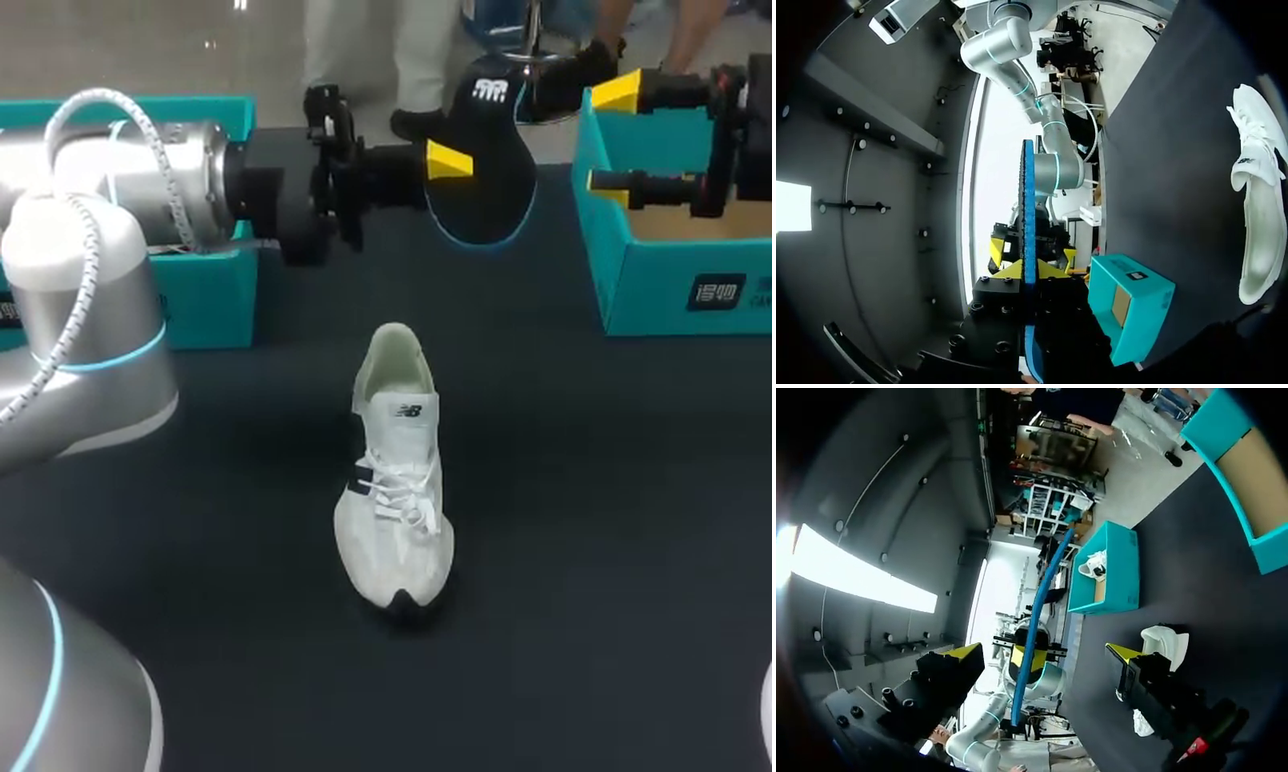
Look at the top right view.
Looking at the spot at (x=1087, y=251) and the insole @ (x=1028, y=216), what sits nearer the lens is the insole @ (x=1028, y=216).
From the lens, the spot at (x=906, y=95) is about 6.0 ft away.
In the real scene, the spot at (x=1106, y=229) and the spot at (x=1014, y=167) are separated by 8.3 ft, point to point.
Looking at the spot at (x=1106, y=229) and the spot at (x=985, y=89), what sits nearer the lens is the spot at (x=1106, y=229).
